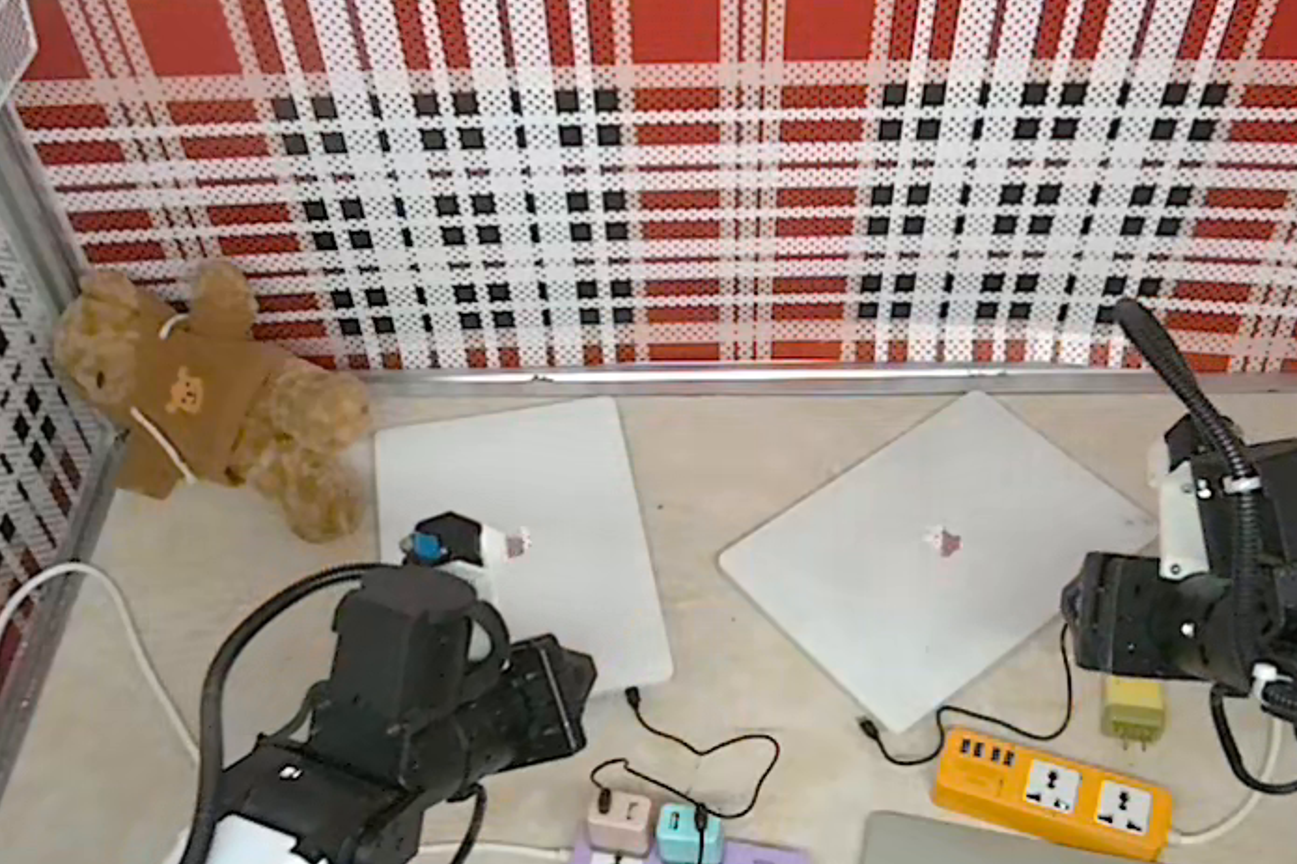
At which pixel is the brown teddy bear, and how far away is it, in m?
(193, 390), 1.117 m
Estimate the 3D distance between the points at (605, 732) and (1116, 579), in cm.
42.0
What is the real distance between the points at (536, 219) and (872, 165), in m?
0.286
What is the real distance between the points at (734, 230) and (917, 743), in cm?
46.6
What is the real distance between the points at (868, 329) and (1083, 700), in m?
0.428
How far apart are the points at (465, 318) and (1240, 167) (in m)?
0.680
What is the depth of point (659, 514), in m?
1.140
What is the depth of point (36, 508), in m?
1.151
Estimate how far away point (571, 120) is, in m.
1.080
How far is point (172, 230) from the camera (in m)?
1.148
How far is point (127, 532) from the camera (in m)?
1.144
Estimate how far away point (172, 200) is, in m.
1.125
